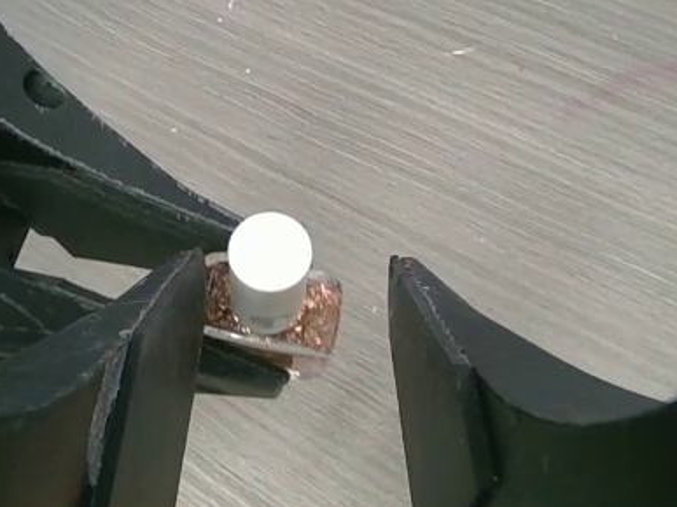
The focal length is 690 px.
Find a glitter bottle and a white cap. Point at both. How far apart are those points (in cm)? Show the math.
Glitter bottle: at (275, 306), depth ≈ 13.4 cm
White cap: at (272, 245), depth ≈ 12.7 cm
Offset in the image plane ≈ 1.2 cm
Depth offset = 13.4 - 12.7 = 0.7 cm
Distance = sqrt(offset in the image plane^2 + depth offset^2) = sqrt(1.2^2 + 0.7^2) = 1.4 cm
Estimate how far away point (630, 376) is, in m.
0.411
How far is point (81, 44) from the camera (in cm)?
56.3
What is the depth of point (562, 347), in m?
0.423
